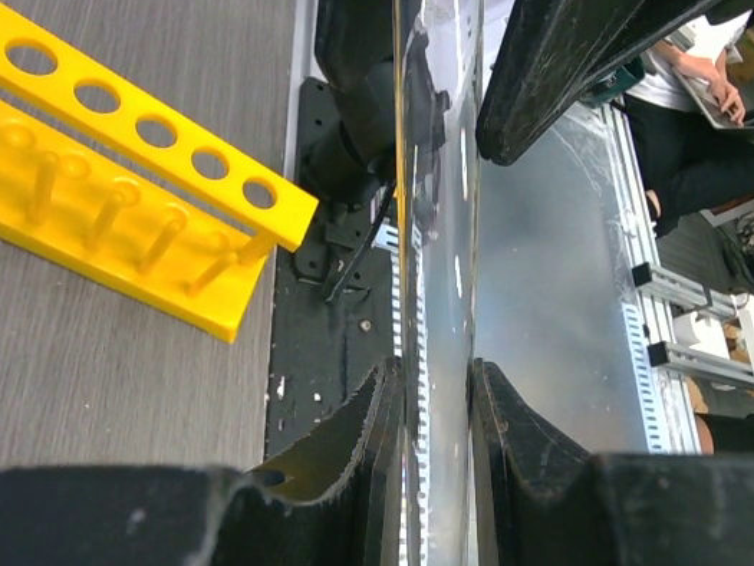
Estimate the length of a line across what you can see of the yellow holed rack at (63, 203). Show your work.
True size ≈ 11.5 cm
Edge pixels: (57, 262), (157, 99)
Size in the image = √((157 − 57)² + (262 − 99)²) = 191 px
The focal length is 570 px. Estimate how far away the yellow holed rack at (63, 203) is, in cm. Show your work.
Depth = focal length × true size ÷ size in the image = 570 × 11.5 ÷ 191 = 34.3 cm
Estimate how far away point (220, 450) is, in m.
0.360
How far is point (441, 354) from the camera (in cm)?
13.1
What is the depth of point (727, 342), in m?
0.899
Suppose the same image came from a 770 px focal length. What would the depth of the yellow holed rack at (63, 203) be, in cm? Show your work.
Depth = focal length × true size ÷ size in the image = 770 × 11.5 ÷ 191 = 46.4 cm
